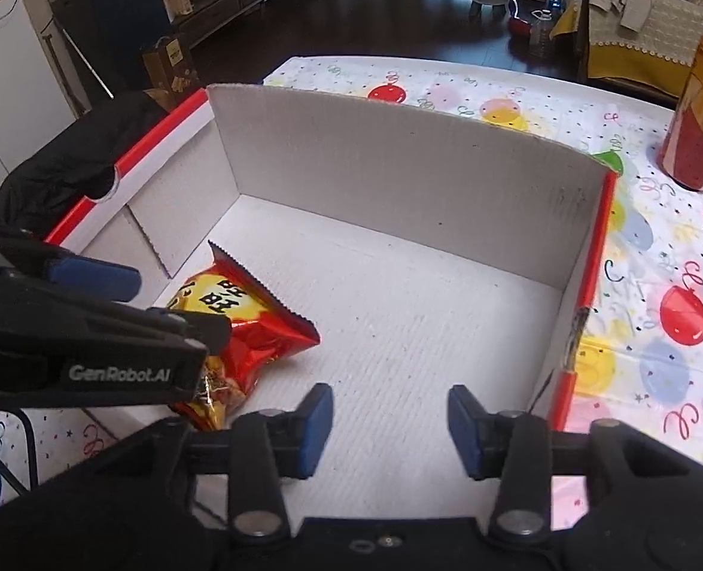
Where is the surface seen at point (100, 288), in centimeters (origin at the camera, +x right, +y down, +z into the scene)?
(-11.7, 0.1, 18.4)

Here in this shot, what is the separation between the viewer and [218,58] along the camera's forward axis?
228.9 cm

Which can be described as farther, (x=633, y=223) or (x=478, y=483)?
(x=633, y=223)

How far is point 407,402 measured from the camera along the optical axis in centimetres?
25.3

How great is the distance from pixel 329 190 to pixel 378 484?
20.7 centimetres

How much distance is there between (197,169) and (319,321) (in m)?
0.151

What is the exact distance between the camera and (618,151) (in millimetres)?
362

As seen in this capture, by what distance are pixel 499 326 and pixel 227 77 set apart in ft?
7.552

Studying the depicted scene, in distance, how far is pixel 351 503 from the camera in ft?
0.727

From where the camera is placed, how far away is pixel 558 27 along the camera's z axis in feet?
5.117

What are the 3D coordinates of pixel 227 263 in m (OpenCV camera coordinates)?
(-0.078, -0.014, 0.271)

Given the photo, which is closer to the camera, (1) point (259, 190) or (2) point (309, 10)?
(1) point (259, 190)

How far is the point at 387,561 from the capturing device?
0.050 m

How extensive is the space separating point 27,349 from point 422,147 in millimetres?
236

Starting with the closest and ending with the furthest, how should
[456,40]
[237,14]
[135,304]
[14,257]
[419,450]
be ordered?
[14,257], [419,450], [135,304], [456,40], [237,14]

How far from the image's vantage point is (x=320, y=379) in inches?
10.60

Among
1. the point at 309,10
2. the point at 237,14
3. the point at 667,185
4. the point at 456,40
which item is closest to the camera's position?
the point at 667,185

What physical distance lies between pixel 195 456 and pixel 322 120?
243mm

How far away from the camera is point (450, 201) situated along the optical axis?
0.283 meters

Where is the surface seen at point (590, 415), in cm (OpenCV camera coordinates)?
(14.0, 7.7, 22.8)

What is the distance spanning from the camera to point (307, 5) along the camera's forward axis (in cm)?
272.9

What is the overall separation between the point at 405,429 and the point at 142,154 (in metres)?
0.243

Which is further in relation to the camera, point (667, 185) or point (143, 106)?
point (143, 106)
